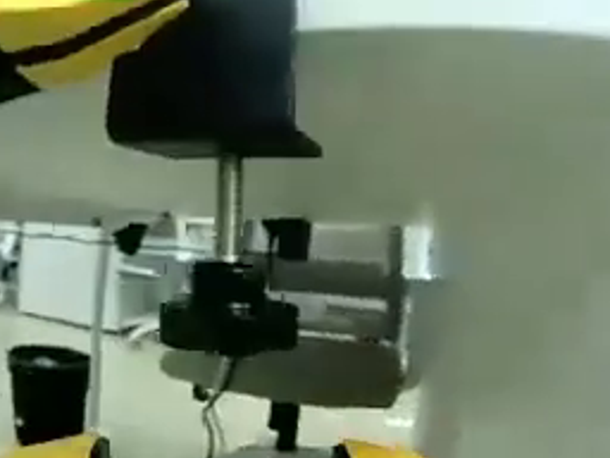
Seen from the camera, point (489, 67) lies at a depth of 12 centimeters.
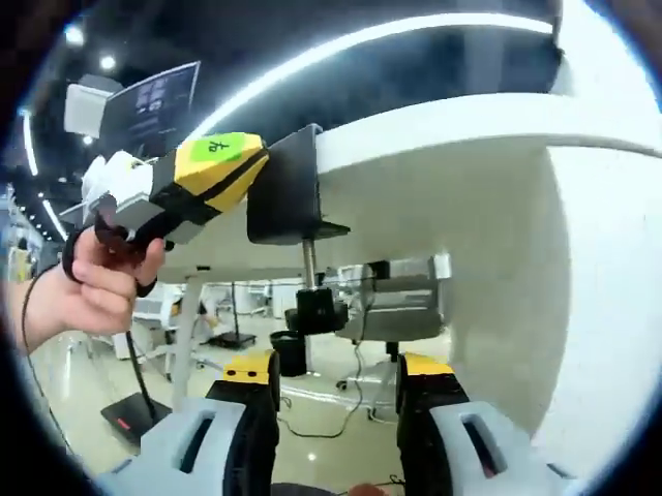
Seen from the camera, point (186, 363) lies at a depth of 50 centimeters.
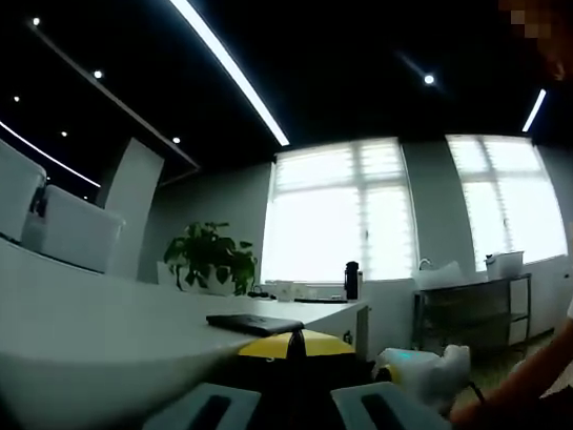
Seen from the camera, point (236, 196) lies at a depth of 334 centimeters.
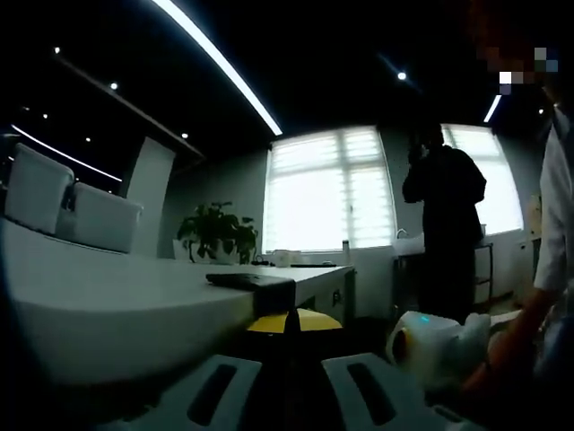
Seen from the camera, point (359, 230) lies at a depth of 228 centimeters.
